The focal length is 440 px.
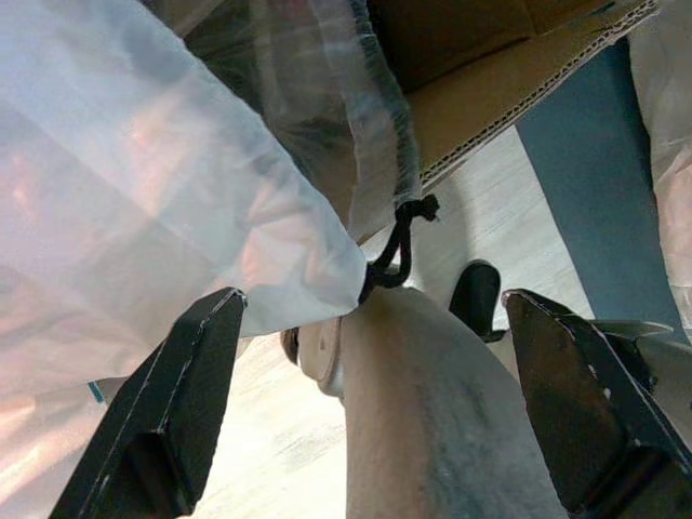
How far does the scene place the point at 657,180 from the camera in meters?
0.54

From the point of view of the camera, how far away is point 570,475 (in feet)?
0.26

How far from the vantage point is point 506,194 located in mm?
673

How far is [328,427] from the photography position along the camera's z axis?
65.7 centimetres

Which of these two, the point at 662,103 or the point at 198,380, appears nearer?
the point at 198,380

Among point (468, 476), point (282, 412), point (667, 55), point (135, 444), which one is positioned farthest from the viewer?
point (282, 412)

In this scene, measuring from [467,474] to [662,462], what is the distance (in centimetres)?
7.1

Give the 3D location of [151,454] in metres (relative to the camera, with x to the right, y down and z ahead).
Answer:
(-0.031, 0.031, 0.068)

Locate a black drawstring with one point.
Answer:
[398,242]

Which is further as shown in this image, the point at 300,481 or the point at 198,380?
the point at 300,481

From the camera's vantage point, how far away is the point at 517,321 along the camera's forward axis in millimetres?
108

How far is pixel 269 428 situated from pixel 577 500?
0.62 metres

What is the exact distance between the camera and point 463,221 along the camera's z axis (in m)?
0.67

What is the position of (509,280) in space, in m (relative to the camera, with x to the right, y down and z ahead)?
(0.252, 0.036, 0.681)

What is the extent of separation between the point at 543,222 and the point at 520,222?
37 mm

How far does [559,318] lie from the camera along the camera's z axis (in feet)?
0.29

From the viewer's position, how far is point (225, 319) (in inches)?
3.76

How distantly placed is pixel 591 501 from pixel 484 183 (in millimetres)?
636
